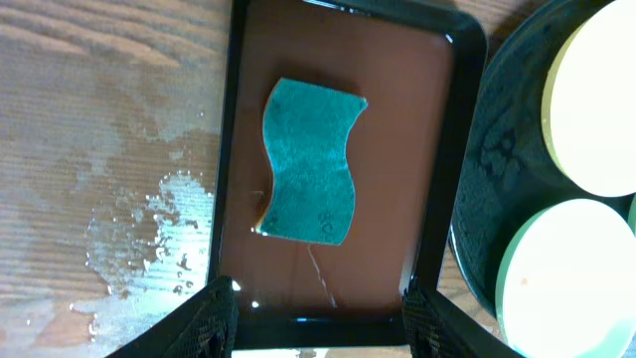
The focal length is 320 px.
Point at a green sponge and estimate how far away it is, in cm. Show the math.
Pixel: (312, 112)
Opposite edges: (299, 240), (318, 87)
Size in the image = √((318 - 299)² + (240 - 87)²) = 154 px
True size ≈ 11.3 cm
Distance = focal length · true size / size in the image = 320 · 11.3 / 154 = 23.5 cm
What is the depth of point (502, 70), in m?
0.288
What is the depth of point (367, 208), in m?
0.281
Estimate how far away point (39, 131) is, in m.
0.223
